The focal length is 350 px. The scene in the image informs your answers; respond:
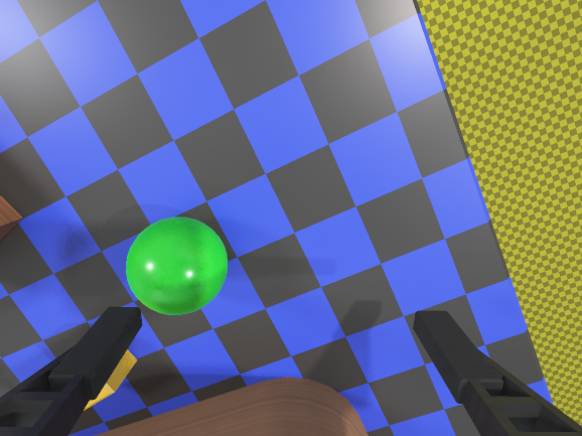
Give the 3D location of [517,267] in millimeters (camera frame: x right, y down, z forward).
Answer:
(632, 138, 999)

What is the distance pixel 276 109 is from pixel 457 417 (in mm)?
169

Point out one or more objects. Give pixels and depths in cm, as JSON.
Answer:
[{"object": "ball", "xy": [176, 266], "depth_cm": 11.9}]

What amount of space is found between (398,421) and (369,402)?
19mm

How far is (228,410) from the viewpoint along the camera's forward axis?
0.165 meters

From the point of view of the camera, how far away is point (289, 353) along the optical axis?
0.554 feet

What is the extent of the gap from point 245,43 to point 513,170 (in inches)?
39.02

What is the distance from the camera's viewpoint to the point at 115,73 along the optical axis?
5.36 inches

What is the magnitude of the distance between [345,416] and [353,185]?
10.7 cm

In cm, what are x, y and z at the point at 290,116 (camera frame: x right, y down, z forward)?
(0.0, -4.0, 13.7)

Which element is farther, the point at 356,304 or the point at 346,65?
the point at 356,304

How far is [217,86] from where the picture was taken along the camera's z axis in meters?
0.136

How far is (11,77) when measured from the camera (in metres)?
0.139

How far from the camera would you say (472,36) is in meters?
0.841

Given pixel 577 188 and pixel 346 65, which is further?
pixel 577 188

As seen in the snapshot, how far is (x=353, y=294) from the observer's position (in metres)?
0.158

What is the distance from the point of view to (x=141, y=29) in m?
0.131

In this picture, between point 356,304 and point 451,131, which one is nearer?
point 451,131
